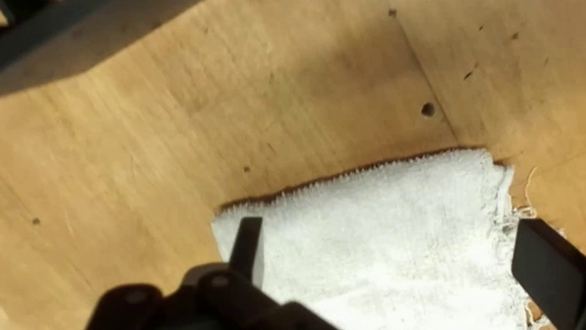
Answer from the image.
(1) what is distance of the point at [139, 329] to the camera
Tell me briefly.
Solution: Roughly 9.7 cm from the viewpoint.
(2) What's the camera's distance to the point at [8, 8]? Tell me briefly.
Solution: 27.2 cm from the camera.
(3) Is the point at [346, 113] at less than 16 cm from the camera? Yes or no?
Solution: no
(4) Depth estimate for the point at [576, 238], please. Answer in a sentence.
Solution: It's roughly 34.6 cm from the lens.
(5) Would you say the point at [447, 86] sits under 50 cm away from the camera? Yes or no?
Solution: yes
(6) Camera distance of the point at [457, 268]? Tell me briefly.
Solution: Depth: 34.4 cm.
